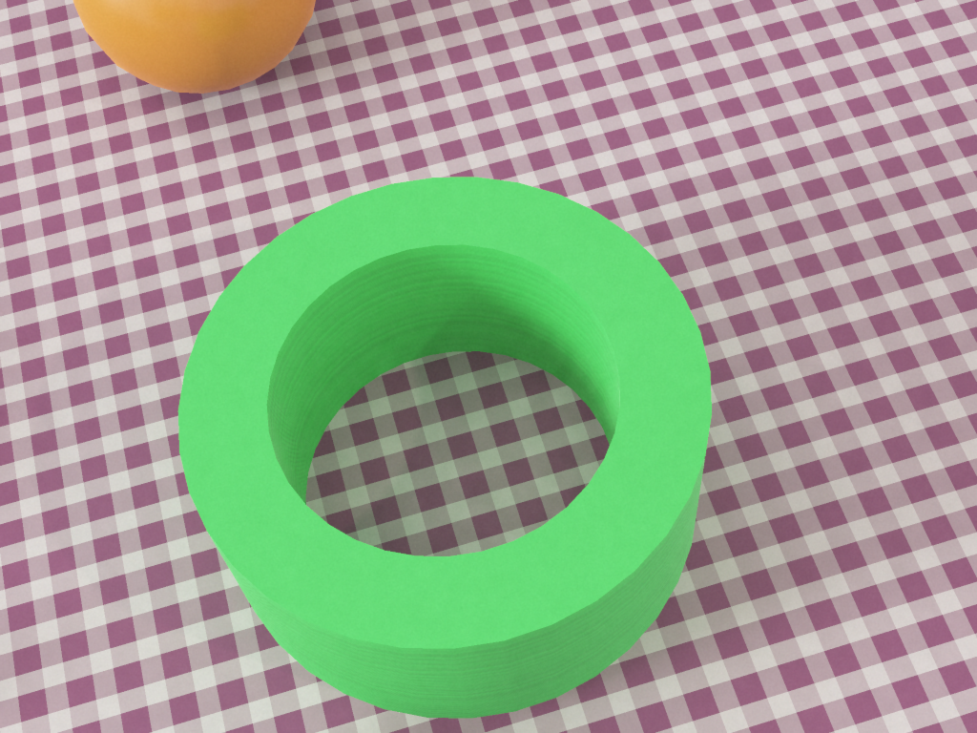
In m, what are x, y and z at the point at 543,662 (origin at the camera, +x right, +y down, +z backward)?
(0.011, 0.062, -0.298)

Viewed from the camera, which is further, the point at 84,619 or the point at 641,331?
the point at 84,619

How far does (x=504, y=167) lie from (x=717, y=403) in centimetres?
9.2

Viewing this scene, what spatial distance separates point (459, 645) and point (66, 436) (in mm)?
136

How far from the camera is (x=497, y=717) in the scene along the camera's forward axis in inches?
12.61

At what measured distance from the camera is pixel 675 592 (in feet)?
1.090

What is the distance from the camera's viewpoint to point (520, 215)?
0.329 meters

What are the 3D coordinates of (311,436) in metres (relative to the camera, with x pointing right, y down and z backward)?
(-0.043, 0.017, -0.351)

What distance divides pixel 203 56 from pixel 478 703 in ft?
0.606

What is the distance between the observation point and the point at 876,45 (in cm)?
40.9

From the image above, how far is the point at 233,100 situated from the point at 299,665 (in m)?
0.171

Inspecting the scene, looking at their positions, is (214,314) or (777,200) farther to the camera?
(777,200)

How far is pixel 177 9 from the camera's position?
0.369 m

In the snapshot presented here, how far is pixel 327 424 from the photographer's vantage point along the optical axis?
0.359 metres

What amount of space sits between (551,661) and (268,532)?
0.065 meters

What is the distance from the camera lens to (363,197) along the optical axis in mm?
334

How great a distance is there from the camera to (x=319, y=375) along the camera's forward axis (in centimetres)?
34.2

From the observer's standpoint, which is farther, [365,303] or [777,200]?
[777,200]

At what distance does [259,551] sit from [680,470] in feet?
0.287

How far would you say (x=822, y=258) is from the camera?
375 mm

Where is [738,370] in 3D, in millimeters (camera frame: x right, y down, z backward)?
(63, 1, -360)

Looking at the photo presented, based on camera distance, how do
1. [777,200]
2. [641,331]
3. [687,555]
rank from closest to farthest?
[641,331], [687,555], [777,200]

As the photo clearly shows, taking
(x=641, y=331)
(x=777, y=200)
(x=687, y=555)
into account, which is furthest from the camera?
(x=777, y=200)
